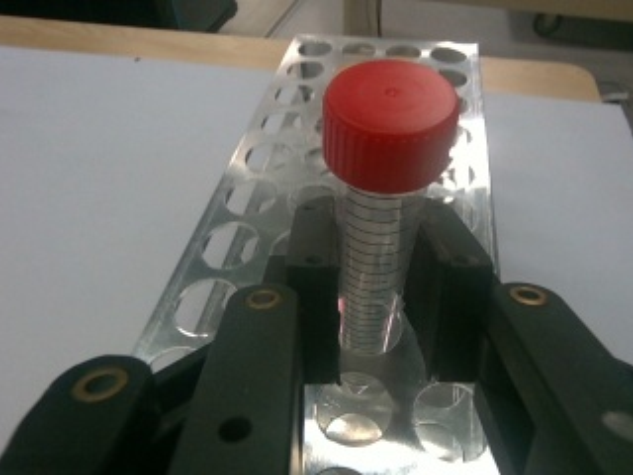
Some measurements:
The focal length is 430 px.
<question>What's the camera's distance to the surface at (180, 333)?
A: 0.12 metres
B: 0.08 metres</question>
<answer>A</answer>
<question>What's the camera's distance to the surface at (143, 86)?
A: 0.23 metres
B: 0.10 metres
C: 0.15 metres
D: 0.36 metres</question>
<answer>D</answer>
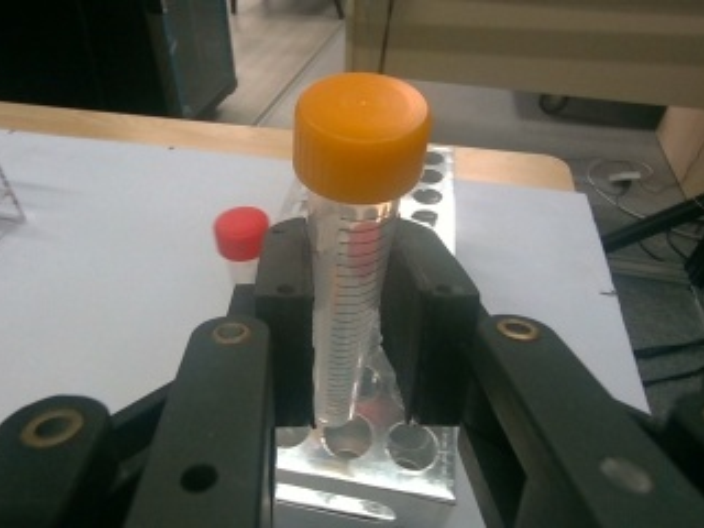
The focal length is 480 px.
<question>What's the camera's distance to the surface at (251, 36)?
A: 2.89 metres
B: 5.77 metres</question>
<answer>A</answer>
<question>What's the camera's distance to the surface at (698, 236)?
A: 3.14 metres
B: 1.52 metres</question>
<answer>B</answer>
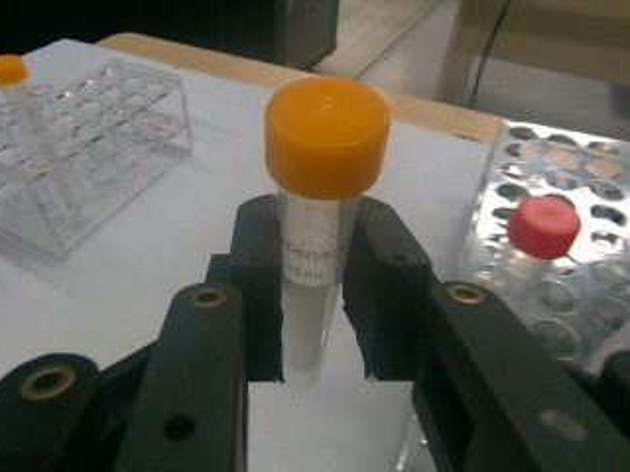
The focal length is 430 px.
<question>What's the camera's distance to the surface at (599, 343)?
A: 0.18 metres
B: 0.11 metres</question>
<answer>A</answer>
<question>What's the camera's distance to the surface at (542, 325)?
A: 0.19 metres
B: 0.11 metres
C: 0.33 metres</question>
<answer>A</answer>
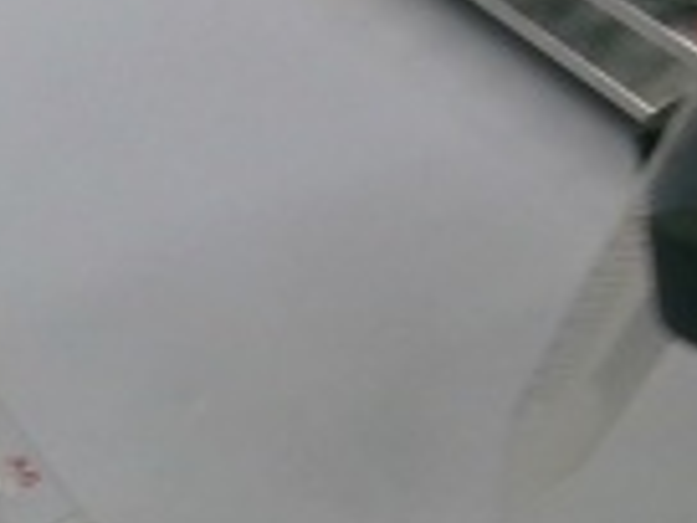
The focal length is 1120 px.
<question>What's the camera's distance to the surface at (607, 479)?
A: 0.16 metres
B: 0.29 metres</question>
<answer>B</answer>
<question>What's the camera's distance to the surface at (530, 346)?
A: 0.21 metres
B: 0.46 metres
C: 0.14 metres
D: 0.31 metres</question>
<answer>D</answer>
